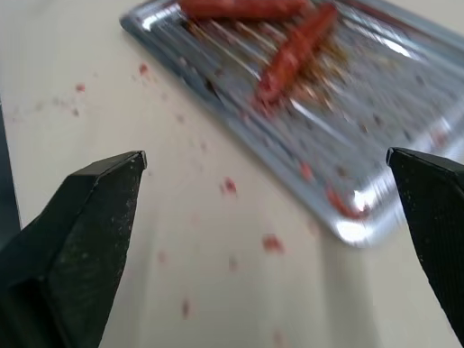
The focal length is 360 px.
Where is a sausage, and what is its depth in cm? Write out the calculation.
Position in the image: (295, 53)
Opposite edges: (283, 44), (308, 61)
Size in pixels = sqrt((308 - 283)**2 + (61 - 44)**2) = 30 px
Real size ~ 1.8 cm
Distance from the camera = focal length * real size / size in pixels = 360 * 1.8 / 30 = 21.6 cm
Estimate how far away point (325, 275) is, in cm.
15.4
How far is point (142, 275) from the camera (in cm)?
15.2
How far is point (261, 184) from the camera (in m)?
0.183
